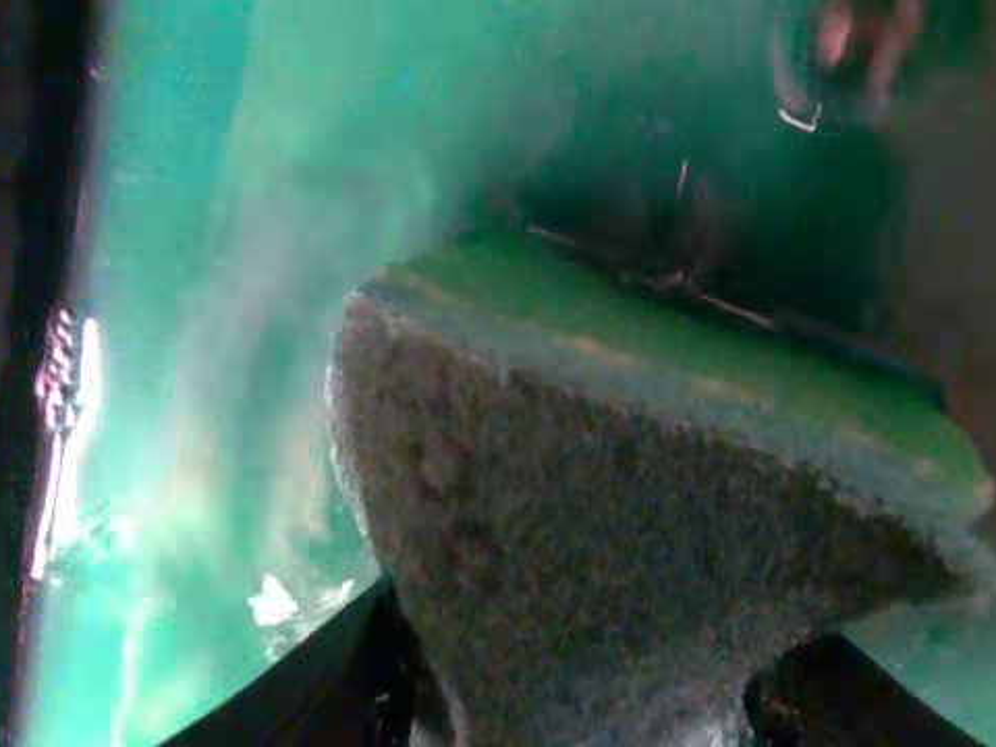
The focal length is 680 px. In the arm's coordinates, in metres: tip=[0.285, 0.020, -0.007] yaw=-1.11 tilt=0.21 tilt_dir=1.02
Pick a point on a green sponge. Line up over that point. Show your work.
Green sponge: pixel (660, 494)
Where the gripper would land: (573, 612)
Gap right in the picture ≈ 0.011 m
Gap up in the picture ≈ 0.029 m
Picture right, in the arm's axes = (cos(yaw), sin(yaw)) = (cos(-1.11), sin(-1.11)) = (0.445, -0.896)
Picture up, in the arm's axes = (-sin(yaw), cos(yaw)) = (0.896, 0.445)
Move = gap right × picture right + gap up × picture up = 0.011 × (0.445, -0.896) + 0.029 × (0.896, 0.445) = (0.031, 0.003) m
New position = tip + move = (0.285, 0.020) + (0.031, 0.003) = (0.316, 0.023) m
Distance to move = √(0.031² + 0.003²) = 0.031 m
Lined up before the move (within 0.02 m)? 0.031 ≥ 0.02, so no
